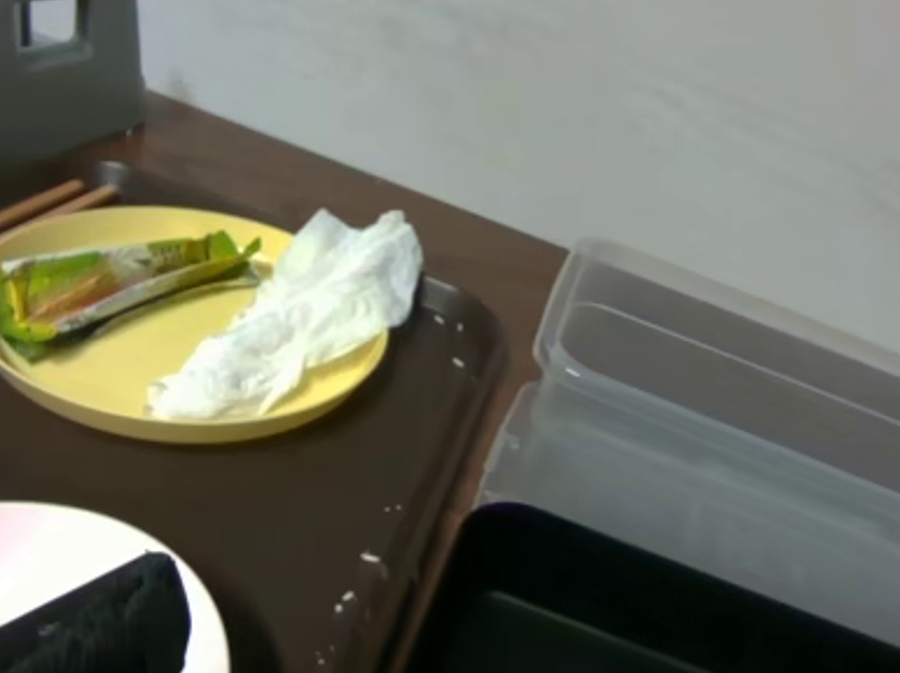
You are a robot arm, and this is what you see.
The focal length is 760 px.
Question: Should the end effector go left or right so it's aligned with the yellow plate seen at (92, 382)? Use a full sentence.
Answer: With the gripper as reference, the yellow plate seen at (92, 382) sits to the left.

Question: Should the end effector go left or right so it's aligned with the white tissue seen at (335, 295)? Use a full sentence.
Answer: With the gripper as reference, the white tissue seen at (335, 295) sits to the left.

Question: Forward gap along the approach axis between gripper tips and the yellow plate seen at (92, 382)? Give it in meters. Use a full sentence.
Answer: Projected onto the approach axis, the distance from the fingertips to the yellow plate seen at (92, 382) comes to 0.215 m.

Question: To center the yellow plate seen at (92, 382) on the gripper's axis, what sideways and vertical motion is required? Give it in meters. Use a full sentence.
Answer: The alignment correction needed for the yellow plate seen at (92, 382) in the end effector's frame is 0.198 m left and 0.077 m down.

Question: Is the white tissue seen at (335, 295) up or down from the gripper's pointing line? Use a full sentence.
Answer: In the gripper frame, the vertical direction toward the white tissue seen at (335, 295) is down.

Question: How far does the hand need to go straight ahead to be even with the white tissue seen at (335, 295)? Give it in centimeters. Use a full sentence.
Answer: Ignoring sideways offset, the white tissue seen at (335, 295) is ahead of the fingertips along the gripper's axis by 29.9 cm.

